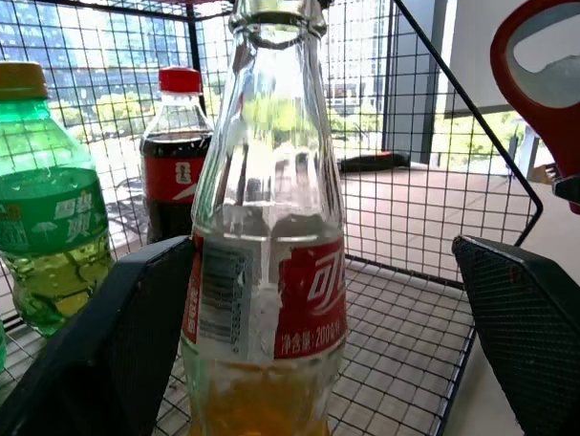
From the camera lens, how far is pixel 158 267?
0.08 metres

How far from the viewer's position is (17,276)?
0.21 metres

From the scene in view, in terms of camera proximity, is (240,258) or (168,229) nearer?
(240,258)

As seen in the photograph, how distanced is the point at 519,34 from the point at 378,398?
18.1 centimetres

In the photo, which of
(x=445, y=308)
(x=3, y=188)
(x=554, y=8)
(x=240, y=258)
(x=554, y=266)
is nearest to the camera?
(x=554, y=266)

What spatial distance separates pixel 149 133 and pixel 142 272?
0.22 meters

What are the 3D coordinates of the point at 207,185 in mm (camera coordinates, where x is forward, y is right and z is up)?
(111, -24, 10)

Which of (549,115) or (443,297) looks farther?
(443,297)

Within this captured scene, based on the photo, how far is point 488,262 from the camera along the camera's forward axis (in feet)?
0.28

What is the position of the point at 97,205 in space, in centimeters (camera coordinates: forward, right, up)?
(22.4, -11.4, 0.8)

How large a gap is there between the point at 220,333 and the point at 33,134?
172 mm

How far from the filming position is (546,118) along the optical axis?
0.496 feet

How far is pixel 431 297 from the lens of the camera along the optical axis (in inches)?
11.05

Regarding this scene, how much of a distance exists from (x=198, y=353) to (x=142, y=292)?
0.05 m

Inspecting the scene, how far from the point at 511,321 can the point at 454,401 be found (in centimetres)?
14.6

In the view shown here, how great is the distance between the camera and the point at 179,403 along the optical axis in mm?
199

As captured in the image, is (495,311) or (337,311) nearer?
(495,311)

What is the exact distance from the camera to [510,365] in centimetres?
7.5

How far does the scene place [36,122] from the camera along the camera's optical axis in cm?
20.3

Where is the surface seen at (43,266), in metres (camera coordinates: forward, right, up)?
(0.209, -0.138, -0.027)

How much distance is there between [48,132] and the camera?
20.7 cm

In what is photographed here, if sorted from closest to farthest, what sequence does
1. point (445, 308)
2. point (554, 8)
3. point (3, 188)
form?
point (554, 8) → point (3, 188) → point (445, 308)

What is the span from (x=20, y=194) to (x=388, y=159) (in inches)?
21.14
